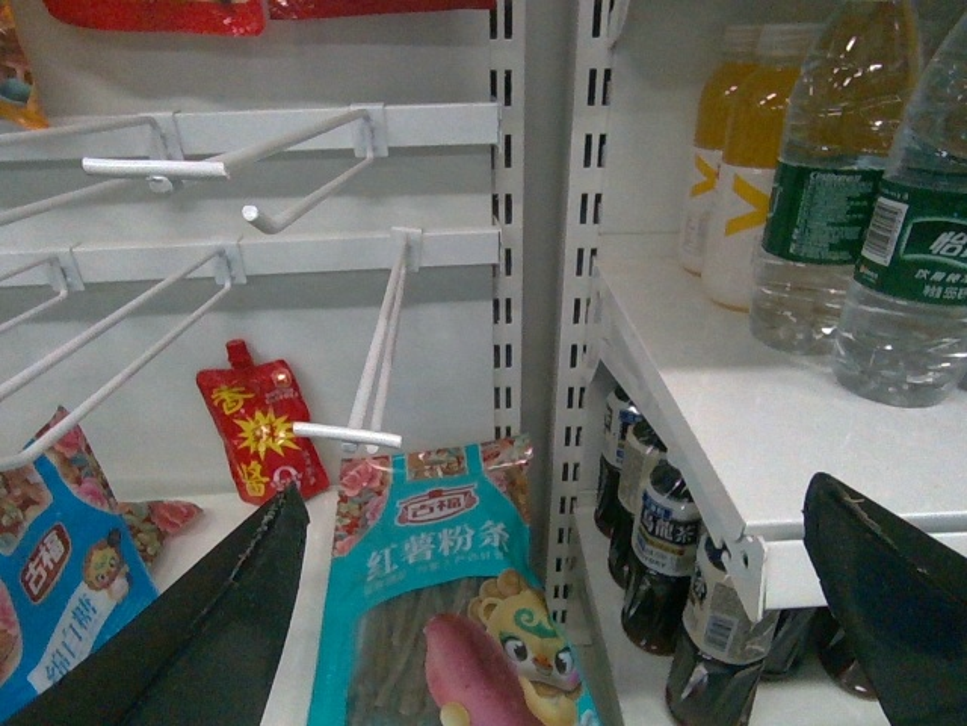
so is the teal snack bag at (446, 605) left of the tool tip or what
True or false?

True.

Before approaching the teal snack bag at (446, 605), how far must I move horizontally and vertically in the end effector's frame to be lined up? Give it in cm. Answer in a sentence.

Aligning the claw with the teal snack bag at (446, 605) in the end effector's frame takes 4.7 cm to the left and 30.9 cm down.

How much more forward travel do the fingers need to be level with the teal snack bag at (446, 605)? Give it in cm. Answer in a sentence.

Projected onto the approach axis, the distance from the fingertips to the teal snack bag at (446, 605) comes to 22.8 cm.

